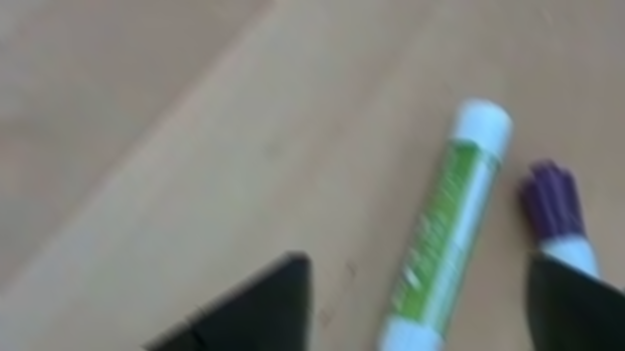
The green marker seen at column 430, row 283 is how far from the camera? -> 17.1 cm.
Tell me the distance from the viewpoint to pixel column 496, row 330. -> 18.9 cm.
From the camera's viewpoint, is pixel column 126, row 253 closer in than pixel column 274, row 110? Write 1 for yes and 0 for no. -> 1
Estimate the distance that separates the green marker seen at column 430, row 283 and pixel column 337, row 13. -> 10.3 cm.
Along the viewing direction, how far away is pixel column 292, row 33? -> 20.3 cm.
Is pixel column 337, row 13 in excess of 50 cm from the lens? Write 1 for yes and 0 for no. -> 0
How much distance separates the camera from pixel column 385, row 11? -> 21.9 cm.
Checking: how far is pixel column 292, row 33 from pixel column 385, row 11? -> 4.0 cm.
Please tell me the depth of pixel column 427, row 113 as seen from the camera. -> 20.9 cm.
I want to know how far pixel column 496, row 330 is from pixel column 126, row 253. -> 11.9 cm.
